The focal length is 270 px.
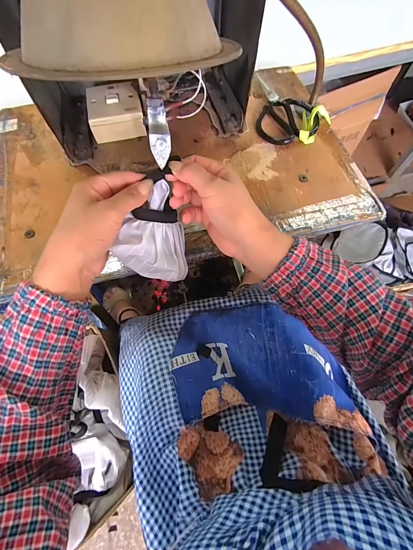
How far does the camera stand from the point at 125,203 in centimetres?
26.2

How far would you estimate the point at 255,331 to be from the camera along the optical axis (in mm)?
444

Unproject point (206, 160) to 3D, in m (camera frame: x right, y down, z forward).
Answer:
(0.000, -0.126, 0.299)

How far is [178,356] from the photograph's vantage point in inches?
17.25

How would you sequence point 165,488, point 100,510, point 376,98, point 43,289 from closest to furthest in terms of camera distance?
point 43,289, point 165,488, point 100,510, point 376,98

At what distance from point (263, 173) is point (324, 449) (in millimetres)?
414

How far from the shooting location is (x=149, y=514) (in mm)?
361

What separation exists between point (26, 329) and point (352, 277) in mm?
302

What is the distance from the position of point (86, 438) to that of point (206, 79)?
705 mm

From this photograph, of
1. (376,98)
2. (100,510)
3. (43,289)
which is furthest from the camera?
(376,98)

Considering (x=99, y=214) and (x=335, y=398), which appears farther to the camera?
(x=335, y=398)

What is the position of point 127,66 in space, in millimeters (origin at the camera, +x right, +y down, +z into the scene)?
(-59, -156, 206)

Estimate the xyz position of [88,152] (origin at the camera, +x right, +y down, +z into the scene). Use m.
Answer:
(-0.197, -0.205, 0.458)

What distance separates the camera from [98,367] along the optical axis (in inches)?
22.72

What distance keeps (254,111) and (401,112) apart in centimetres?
128.1

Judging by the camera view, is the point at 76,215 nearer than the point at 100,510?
Yes

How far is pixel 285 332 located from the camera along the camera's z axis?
42.7 centimetres

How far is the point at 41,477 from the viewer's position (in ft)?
0.828

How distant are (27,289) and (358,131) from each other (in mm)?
1259

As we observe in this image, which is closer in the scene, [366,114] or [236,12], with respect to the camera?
[236,12]

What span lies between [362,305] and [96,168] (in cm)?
42.8

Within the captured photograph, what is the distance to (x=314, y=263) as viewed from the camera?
0.268 meters

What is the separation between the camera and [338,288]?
0.859ft
